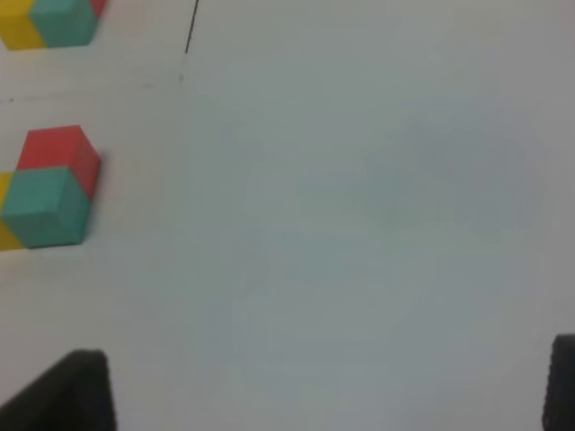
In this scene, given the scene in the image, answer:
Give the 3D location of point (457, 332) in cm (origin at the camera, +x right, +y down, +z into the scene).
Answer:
(10.2, 7.0, 37.9)

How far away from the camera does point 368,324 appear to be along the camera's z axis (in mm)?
391

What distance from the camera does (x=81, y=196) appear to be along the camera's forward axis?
46.6 cm

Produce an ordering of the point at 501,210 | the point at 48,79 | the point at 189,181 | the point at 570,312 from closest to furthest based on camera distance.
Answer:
the point at 570,312, the point at 501,210, the point at 189,181, the point at 48,79

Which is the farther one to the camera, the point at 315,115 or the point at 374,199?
the point at 315,115

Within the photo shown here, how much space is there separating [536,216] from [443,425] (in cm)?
15.6

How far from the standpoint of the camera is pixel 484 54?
51.6 cm

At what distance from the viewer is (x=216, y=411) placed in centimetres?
37.4

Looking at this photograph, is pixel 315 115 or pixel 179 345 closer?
pixel 179 345

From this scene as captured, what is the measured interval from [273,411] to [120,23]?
1.365 feet

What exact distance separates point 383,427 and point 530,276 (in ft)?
0.433

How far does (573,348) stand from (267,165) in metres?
0.380

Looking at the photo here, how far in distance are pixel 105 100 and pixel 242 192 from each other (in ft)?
0.562

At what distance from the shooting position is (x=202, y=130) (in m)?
0.514

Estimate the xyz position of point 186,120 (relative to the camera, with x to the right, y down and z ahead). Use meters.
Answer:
(-0.083, -0.078, 0.524)

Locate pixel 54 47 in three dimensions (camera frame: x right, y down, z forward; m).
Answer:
(-0.220, -0.158, 0.607)

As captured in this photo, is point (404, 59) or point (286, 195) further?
point (404, 59)

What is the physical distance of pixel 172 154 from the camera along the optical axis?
19.85 inches

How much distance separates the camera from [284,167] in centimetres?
47.7

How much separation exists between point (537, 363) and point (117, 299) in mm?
268

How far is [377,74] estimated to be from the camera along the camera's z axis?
0.521m

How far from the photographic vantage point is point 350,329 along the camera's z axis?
0.391 m

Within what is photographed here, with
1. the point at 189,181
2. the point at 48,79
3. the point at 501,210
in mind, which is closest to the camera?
the point at 501,210
